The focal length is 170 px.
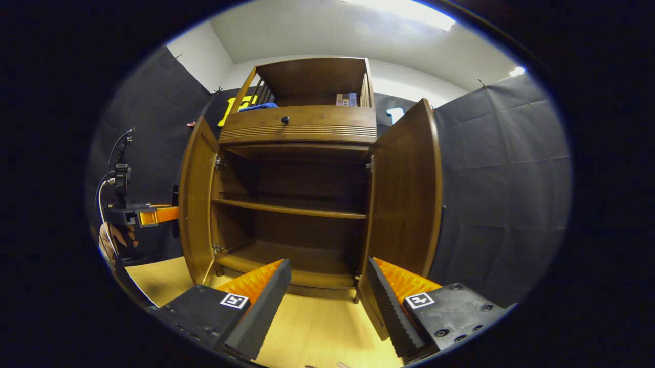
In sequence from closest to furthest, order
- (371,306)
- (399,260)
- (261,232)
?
(399,260) < (371,306) < (261,232)

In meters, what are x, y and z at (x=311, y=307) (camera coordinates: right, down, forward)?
(-0.061, 0.473, 0.420)

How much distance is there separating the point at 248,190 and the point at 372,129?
0.633 meters

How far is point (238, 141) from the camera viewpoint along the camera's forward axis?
489 millimetres

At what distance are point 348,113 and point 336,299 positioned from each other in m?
0.758

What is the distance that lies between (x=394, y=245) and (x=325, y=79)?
927mm

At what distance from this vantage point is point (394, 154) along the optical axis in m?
0.309

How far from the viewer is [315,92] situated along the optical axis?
0.849 m

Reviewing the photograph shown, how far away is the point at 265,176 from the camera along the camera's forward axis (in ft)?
2.745

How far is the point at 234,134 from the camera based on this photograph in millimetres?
491

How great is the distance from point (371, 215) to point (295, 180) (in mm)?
506

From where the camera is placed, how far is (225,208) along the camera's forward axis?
561 mm

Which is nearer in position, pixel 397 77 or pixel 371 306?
pixel 371 306

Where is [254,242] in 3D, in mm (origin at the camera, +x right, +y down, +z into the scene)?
(-403, 335, 772)

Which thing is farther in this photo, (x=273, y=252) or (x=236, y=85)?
(x=236, y=85)

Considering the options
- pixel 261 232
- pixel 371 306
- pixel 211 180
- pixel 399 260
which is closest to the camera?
pixel 399 260

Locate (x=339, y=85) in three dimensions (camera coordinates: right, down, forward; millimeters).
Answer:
(58, -661, 761)

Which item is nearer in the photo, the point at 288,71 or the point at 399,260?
the point at 399,260

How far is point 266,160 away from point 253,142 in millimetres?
311

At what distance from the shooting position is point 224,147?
1.666 ft

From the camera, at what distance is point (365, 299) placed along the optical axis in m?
0.363

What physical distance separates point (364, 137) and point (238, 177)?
550 millimetres

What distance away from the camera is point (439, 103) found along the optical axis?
1.087 m
